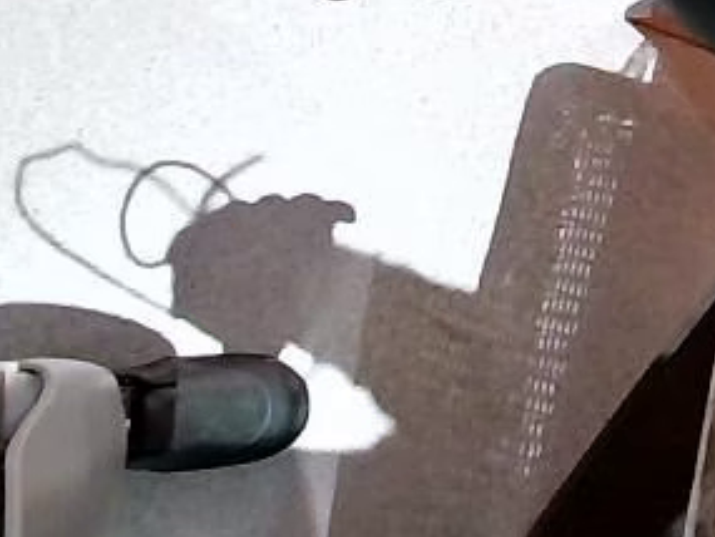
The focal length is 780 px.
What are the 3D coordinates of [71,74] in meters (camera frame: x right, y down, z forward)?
(-0.191, -0.131, 0.514)

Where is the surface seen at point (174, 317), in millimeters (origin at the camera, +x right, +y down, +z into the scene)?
(-118, 31, 508)

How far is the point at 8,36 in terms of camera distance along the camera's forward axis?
50.9 centimetres

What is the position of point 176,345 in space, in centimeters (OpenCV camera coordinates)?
(-11.6, 4.8, 50.7)

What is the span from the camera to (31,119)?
50.6 cm

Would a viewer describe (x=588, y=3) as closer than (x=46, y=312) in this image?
No

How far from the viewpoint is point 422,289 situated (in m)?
0.531

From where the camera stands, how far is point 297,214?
0.527 metres

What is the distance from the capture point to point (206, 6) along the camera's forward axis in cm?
53.6

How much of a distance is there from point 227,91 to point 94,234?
0.131 metres

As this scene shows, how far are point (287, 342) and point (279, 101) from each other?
165mm

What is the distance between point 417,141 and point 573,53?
0.139 metres

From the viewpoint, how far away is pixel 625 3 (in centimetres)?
58.2

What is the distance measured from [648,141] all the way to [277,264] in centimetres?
28.2

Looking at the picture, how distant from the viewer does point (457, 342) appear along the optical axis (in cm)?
52.9

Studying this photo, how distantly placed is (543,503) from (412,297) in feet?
0.503

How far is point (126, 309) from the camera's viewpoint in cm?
50.4

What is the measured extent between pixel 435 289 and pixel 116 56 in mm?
268

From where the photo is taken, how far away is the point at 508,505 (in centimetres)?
51.9
